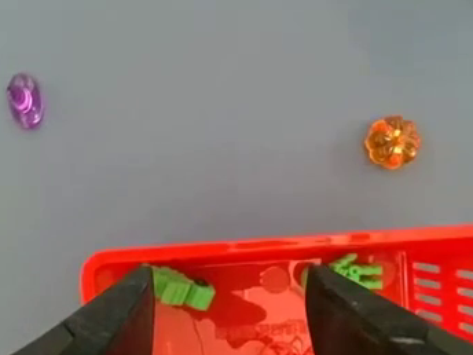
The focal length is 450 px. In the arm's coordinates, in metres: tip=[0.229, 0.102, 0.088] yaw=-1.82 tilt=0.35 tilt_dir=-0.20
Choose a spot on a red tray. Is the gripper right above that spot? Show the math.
Red tray: pixel (469, 308)
Spot straight below the gripper: (225, 263)
Offset right in the image ~ 0.096 m
Offset up in the image ~ -0.020 m
Image right, in the arm's axes = (cos(yaw), sin(yaw)) = (cos(-1.82), sin(-1.82)) = (-0.247, -0.969)
Image up, in the arm's axes = (-sin(yaw), cos(yaw)) = (0.969, -0.247)
Move = offset right * image right + offset up * image up = 0.096 * (-0.247, -0.969) + (-0.020) * (0.969, -0.247) = (-0.043, -0.088) m
Target = tip + move = (0.229, 0.102) + (-0.043, -0.088) = (0.186, 0.014) m
Length of the move = sqrt((-0.043)**2 + (-0.088)**2) = 0.098 m
Lined up (within 0.02 m)? 0.098 >= 0.02, so no
